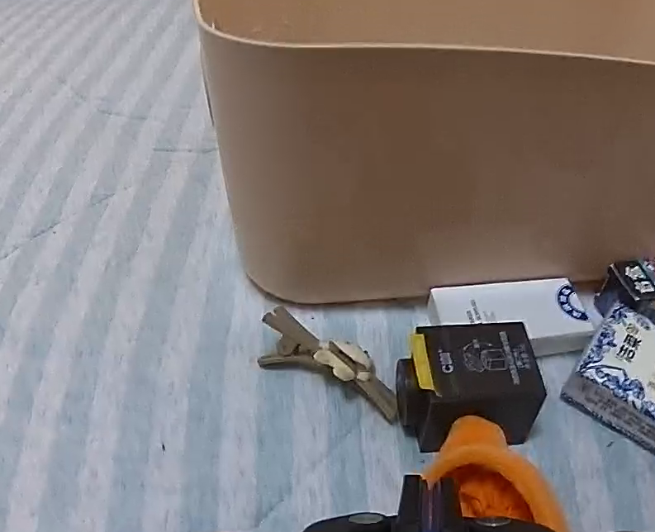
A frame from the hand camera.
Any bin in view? Yes
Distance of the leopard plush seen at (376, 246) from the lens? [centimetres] Not in frame
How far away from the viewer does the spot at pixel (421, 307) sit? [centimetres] 25.0 centimetres
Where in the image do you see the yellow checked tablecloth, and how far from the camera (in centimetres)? No yellow checked tablecloth visible
